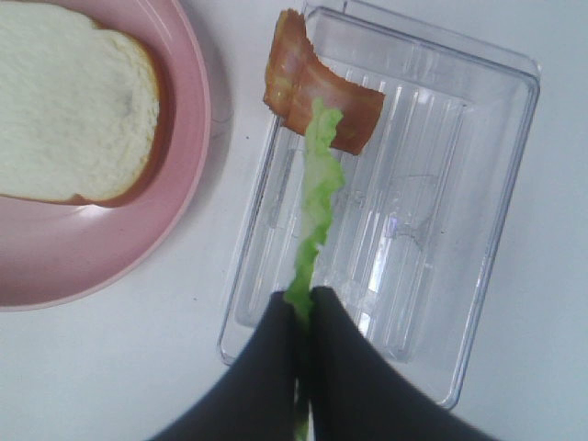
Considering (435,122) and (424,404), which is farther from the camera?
(435,122)

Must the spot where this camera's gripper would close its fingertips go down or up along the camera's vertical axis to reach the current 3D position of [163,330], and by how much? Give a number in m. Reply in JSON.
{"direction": "down", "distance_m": 0.046}

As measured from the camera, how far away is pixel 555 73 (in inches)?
11.87

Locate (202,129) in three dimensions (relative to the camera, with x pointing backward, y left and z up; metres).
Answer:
(-0.256, 0.051, 0.042)

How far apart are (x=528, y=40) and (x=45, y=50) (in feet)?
0.94

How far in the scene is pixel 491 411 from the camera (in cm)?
31.0

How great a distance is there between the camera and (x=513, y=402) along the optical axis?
12.25 inches

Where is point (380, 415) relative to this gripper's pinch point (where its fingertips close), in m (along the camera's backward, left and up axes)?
(0.054, -0.012, 0.001)

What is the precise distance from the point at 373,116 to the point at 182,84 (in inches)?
4.46

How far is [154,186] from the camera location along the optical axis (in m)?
0.27

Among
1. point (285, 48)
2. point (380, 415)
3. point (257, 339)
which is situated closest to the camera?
point (380, 415)

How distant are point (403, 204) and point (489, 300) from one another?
8.7cm

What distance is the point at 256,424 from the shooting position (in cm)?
6.4

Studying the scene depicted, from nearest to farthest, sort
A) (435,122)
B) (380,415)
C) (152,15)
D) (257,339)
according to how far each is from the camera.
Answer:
(380,415) → (257,339) → (152,15) → (435,122)

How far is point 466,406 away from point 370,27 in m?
0.25

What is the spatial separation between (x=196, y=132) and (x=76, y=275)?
0.343 ft

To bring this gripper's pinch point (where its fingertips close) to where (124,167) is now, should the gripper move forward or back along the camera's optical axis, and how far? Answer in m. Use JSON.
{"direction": "forward", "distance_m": 0.129}

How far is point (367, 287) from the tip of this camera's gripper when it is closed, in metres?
0.18

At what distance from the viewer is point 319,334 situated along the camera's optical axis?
94mm

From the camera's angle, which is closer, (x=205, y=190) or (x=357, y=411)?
(x=357, y=411)

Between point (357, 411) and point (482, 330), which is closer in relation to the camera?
point (357, 411)

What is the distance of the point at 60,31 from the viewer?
238mm

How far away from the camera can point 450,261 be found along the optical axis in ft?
0.99

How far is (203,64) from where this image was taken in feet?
0.80

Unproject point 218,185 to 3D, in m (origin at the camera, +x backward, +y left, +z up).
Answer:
(-0.281, 0.047, 0.012)

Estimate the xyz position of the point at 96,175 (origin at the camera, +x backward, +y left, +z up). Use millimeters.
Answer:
(-248, 106, 15)

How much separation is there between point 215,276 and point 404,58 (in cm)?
17.7
